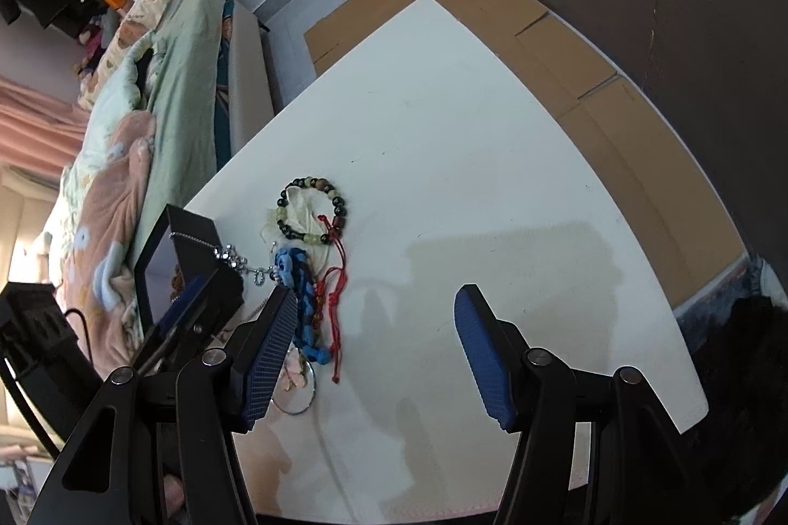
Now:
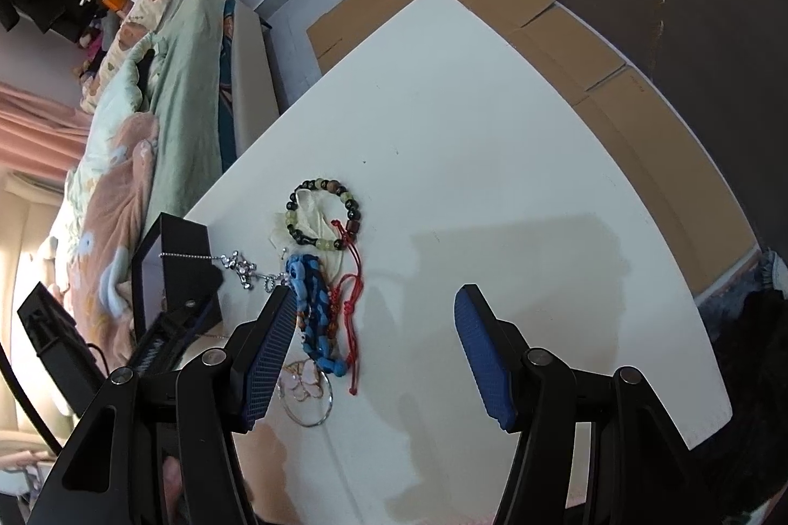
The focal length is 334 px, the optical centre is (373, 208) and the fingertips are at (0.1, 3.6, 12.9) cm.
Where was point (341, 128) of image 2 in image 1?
[332, 129]
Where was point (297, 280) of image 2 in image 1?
[285, 272]
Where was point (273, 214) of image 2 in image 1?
[265, 210]
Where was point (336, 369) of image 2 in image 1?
[320, 357]
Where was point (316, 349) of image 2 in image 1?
[301, 339]
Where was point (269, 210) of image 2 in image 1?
[261, 206]
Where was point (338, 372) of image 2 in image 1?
[322, 360]
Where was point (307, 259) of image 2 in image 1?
[295, 253]
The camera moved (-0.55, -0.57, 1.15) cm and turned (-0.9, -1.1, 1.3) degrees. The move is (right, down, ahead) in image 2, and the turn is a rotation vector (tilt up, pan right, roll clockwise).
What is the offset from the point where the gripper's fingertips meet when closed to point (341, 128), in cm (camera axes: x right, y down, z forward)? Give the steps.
Match in image 1: (332, 129)
Lens distortion: small
Corrected for the turn = (332, 129) rotated by (0.9, 1.1, -1.3) degrees = (337, 125)
Parallax in x = 337 - 341 = -4 px, too small to triangulate
Depth by eye ≈ 25.3 cm
Right of the camera = (x - centre x) · depth / focal length = (341 - 373) · 25.3 / 334 = -2.4 cm
Down from the camera = (y - centre y) · depth / focal length = (128 - 208) · 25.3 / 334 = -6.1 cm
Offset = (right, down, depth) - fingertips = (-2.4, -6.1, 25.3) - (0.1, 3.6, 12.9) = (-2.5, -9.7, 12.4) cm
Would the fingertips close on that exact spot? no
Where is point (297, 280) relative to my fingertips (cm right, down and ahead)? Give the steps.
Match in image 1: (285, 272)
Lens distortion: small
Corrected for the turn = (285, 272) rotated by (0.9, 1.1, -1.3) degrees = (293, 268)
Parallax in y = 268 - 280 = -12 px
Pixels from centre = 268 - 208 = 60 px
Depth = (focal length · move down - pixels from centre · move ahead) / parallax = (334 · (-0.57) - 60 · 1.15) / (-12) = (-190.38 - 69) / (-12) = -259.38 / (-12) = 21.6 cm
Right of the camera ≈ -5.1 cm
Down from the camera ≈ 4.8 cm
Offset = (right, down, depth) - fingertips = (-5.1, 4.8, 21.6) - (0.1, 3.6, 12.9) = (-5.2, 1.2, 8.7) cm
Would the fingertips close on that exact spot? no
